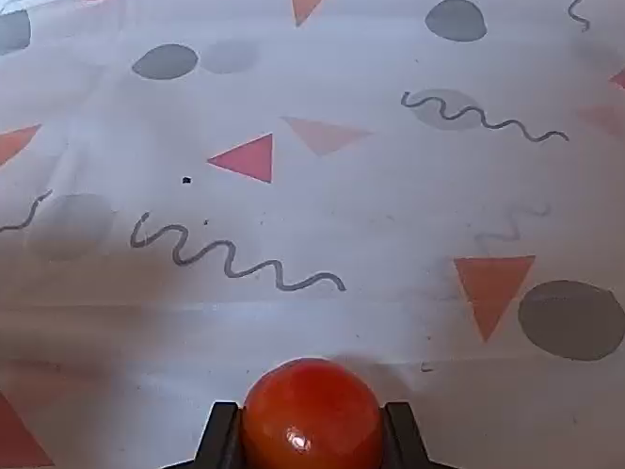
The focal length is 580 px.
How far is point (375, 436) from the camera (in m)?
0.112
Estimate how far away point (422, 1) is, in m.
0.257
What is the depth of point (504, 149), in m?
0.200
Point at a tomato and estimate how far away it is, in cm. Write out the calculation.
Position in the image: (313, 429)
Endpoints: (243, 432), (381, 432)
Apparent span = 381 - 243 = 138 px
Real span ≈ 2.8 cm
Depth = focal length * real span / apparent span = 580 * 2.8 / 138 = 11.8 cm
